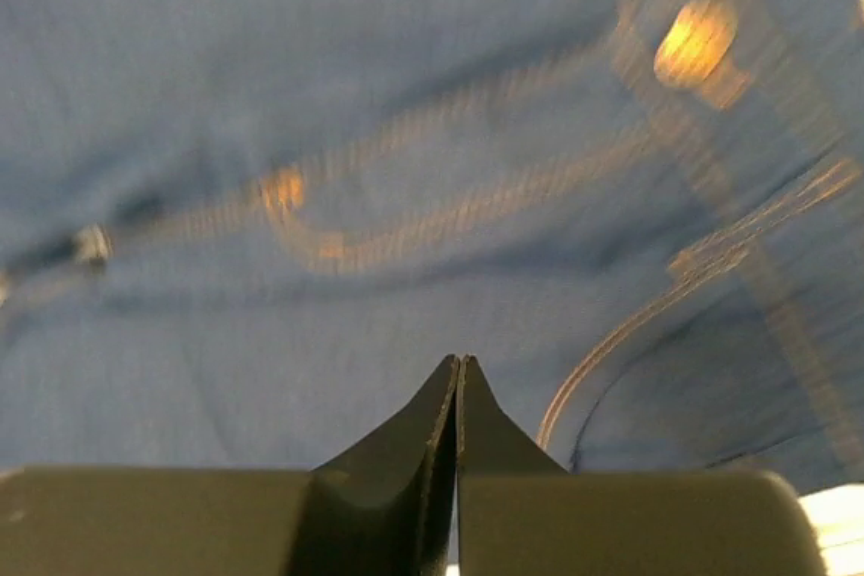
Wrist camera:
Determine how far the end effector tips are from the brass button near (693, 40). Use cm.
15.1 centimeters
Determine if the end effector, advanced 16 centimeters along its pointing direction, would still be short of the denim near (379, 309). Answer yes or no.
No
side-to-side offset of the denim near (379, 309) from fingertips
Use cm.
4.3 centimeters to the left
